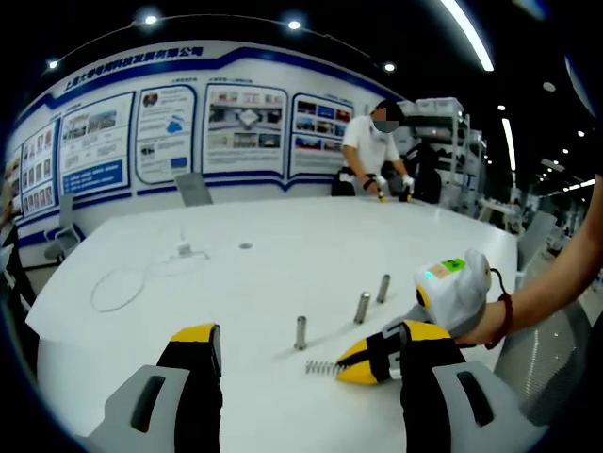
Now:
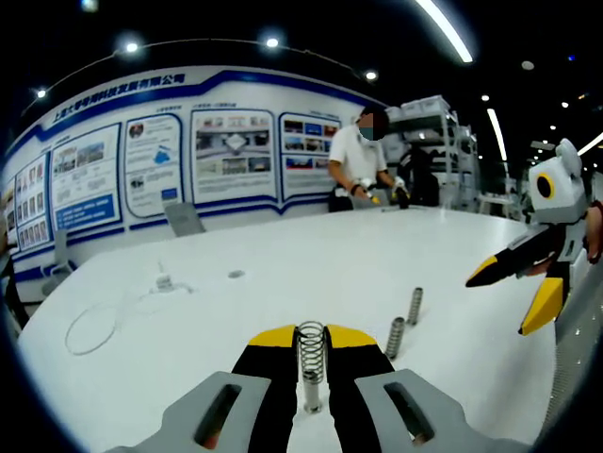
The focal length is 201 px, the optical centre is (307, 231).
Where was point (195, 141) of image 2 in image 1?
[208, 113]
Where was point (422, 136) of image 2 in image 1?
[434, 131]
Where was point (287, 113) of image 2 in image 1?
[302, 94]
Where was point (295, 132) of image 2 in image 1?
[307, 113]
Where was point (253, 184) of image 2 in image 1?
[262, 159]
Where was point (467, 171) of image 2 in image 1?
[472, 174]
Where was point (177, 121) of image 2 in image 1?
[192, 93]
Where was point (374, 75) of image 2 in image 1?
[392, 68]
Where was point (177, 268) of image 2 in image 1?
[193, 236]
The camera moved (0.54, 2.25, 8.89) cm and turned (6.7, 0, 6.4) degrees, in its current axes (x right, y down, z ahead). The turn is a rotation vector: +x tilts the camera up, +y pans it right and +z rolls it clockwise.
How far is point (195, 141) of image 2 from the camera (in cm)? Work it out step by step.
Same point in image 1: (208, 113)
Lens distortion: too large to triangulate
Estimated depth ~ 166.4 cm
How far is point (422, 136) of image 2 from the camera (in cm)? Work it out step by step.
Same point in image 1: (434, 131)
Lens distortion: too large to triangulate
Estimated depth ~ 297.5 cm
